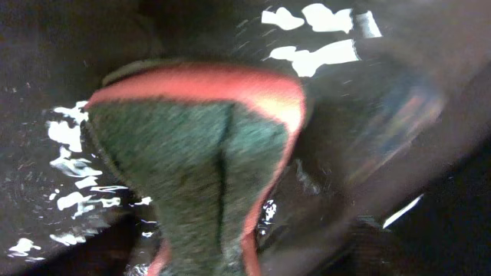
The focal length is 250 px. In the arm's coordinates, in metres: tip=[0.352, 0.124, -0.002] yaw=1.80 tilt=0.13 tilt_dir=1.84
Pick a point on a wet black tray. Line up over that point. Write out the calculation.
Wet black tray: pixel (69, 46)
Spot straight below the gripper: (242, 219)
Gap right in the picture ≈ -0.045 m
Gap up in the picture ≈ 0.065 m
Picture right, in the arm's axes = (cos(yaw), sin(yaw)) = (cos(1.80), sin(1.80)) = (-0.227, 0.974)
Picture up, in the arm's axes = (-sin(yaw), cos(yaw)) = (-0.974, -0.227)
Move = gap right × picture right + gap up × picture up = -0.045 × (-0.227, 0.974) + 0.065 × (-0.974, -0.227) = (-0.053, -0.059) m
New position = tip + move = (0.352, 0.124) + (-0.053, -0.059) = (0.299, 0.065) m
Length of the move = √((-0.053)² + (-0.059)²) = 0.079 m
Lined up before moving (within 0.02 m)? 0.079 ≥ 0.02, so no
